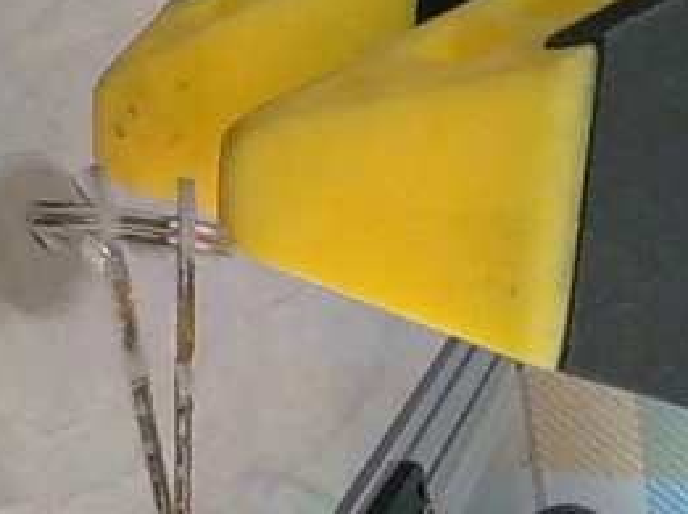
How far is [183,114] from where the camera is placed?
147 mm

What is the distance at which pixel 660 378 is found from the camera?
0.411ft

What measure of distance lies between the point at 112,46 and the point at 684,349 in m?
0.277

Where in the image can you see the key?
(159,399)

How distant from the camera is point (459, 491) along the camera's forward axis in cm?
66.6

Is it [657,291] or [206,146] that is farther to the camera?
[206,146]

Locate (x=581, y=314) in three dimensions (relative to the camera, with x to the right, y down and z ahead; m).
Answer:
(0.024, 0.006, 0.114)

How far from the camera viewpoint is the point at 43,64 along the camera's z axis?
0.327 meters

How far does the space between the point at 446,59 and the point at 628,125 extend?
0.068 feet

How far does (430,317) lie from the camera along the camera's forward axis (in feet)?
0.372

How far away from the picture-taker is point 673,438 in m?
0.780

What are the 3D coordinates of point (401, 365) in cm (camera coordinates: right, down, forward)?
(3.0, 6.0, 59.3)

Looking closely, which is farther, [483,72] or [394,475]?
[394,475]

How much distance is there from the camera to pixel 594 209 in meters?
0.111

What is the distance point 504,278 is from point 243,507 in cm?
34.8

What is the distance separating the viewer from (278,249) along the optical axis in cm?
11.4

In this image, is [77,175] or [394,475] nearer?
[77,175]

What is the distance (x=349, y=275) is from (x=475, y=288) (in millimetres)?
13
